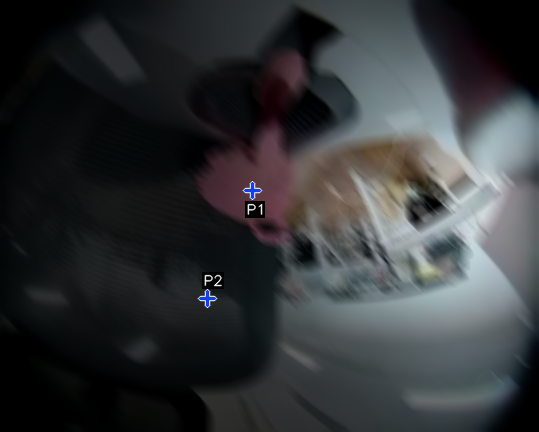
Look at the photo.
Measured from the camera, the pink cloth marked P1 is 100 mm away.
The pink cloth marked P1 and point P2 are 97 mm apart.
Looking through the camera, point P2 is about 90 mm away.
